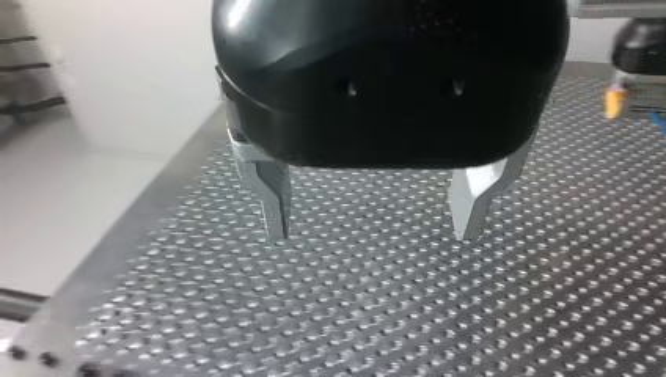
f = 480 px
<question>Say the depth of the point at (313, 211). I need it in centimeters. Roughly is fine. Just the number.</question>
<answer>52</answer>
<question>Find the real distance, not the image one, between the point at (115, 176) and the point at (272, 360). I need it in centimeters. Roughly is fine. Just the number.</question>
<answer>164</answer>
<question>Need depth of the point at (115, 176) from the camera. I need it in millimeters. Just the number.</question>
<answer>1798</answer>
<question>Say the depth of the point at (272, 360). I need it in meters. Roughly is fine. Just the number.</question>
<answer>0.38</answer>
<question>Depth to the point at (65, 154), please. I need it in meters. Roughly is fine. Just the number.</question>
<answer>1.93</answer>
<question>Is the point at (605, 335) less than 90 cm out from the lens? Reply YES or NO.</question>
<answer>YES</answer>
